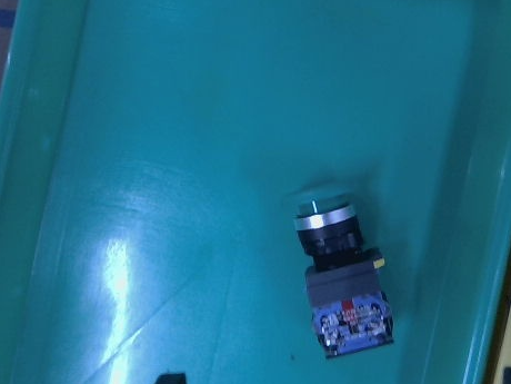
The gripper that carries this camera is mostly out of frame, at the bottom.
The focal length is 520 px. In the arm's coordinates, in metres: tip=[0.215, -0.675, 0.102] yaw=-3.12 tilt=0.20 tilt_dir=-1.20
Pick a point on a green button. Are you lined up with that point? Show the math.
Green button: pixel (339, 273)
Spot straight below the gripper: (342, 336)
Gap right in the picture ≈ 0.001 m
Gap up in the picture ≈ 0.028 m
Picture right, in the arm's axes = (cos(yaw), sin(yaw)) = (cos(-3.12), sin(-3.12)) = (-1.000, -0.022)
Picture up, in the arm's axes = (-sin(yaw), cos(yaw)) = (0.022, -1.000)
Move = gap right × picture right + gap up × picture up = 0.001 × (-1.000, -0.022) + 0.028 × (0.022, -1.000) = (0.000, -0.028) m
Target = tip + move = (0.215, -0.675) + (0.000, -0.028) = (0.215, -0.703) m
Length of the move = √(0.000² + (-0.028)²) = 0.028 m
Lined up (within 0.02 m)? 0.028 ≥ 0.02, so no
